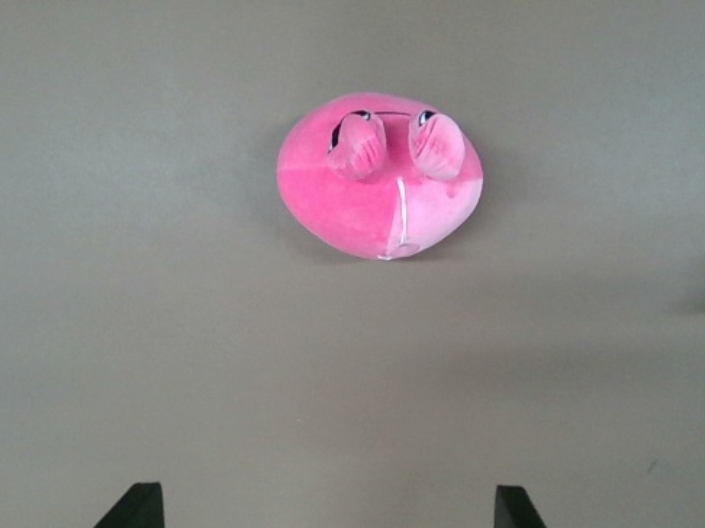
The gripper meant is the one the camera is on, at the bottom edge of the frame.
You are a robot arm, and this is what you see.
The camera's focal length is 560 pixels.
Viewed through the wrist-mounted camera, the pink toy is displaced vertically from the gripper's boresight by 15 cm up.
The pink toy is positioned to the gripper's right.
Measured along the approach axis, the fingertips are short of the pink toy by 30 cm.
